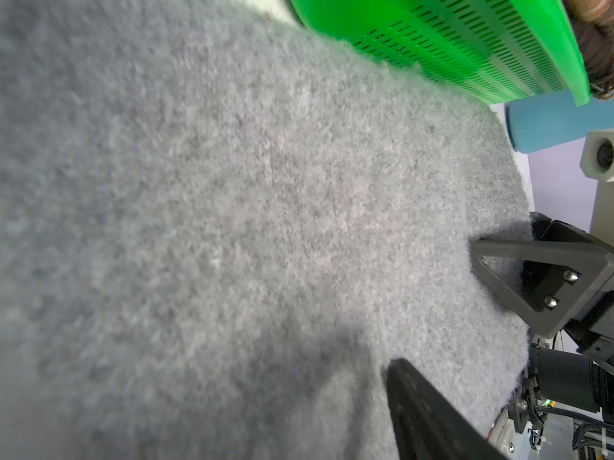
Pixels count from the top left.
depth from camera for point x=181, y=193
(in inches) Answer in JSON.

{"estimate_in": 3.1}

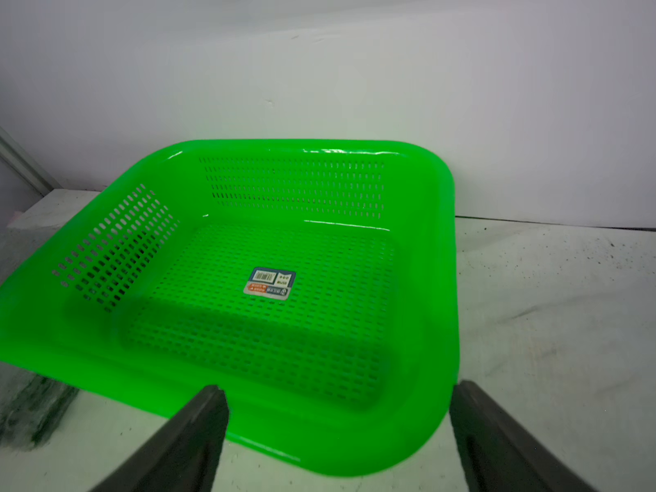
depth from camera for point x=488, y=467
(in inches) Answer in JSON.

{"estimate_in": 3.0}

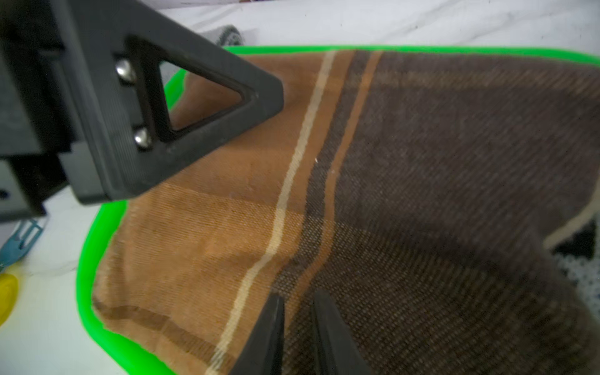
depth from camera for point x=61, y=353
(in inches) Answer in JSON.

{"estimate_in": 11.1}

